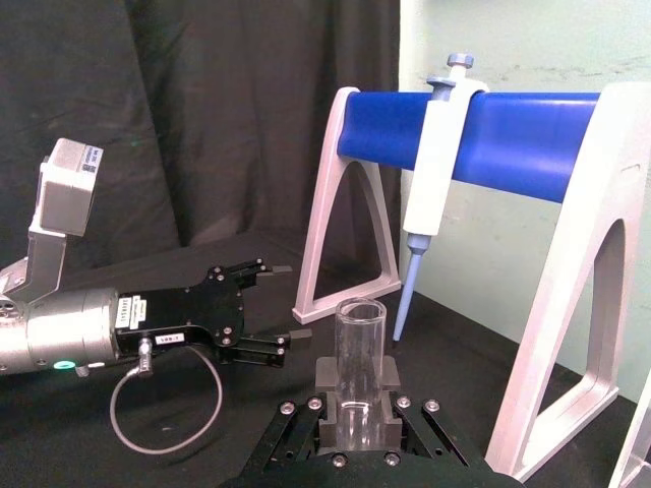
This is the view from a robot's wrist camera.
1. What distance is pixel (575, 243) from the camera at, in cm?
About 24.0 cm from the camera.
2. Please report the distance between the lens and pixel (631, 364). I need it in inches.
Maybe 25.6 in.
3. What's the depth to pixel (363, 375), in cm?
Roughly 14.1 cm.
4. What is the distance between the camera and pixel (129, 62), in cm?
60.8 cm, roughly.
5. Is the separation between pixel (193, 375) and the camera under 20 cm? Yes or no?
no
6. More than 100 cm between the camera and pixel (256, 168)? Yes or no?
no
